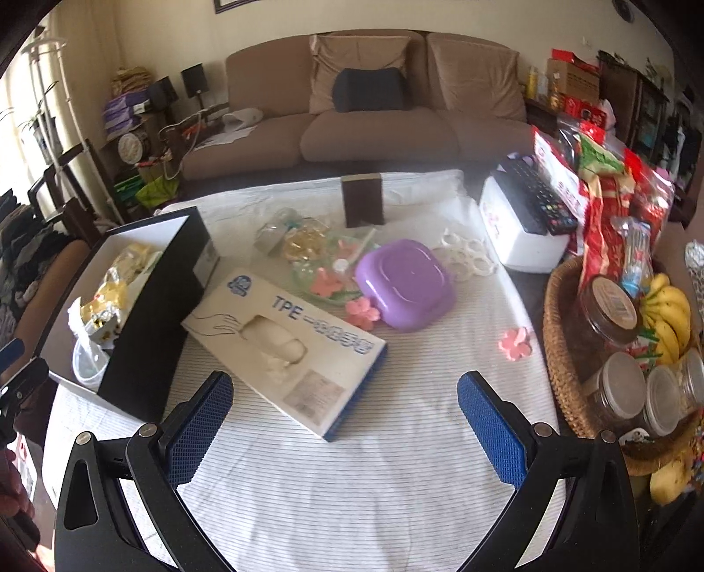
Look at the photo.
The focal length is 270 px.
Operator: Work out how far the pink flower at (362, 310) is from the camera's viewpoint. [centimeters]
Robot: It's about 33.7 centimeters away.
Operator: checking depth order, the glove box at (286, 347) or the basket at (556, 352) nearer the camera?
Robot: The nearer one is the basket.
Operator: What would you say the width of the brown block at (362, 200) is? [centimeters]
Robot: 6.8 centimeters wide.
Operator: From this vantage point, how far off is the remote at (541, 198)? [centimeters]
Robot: Depth: 30.5 centimeters.
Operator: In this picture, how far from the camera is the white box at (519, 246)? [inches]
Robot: Approximately 13.2 inches.
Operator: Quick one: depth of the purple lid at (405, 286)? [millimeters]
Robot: 333 millimeters, roughly.
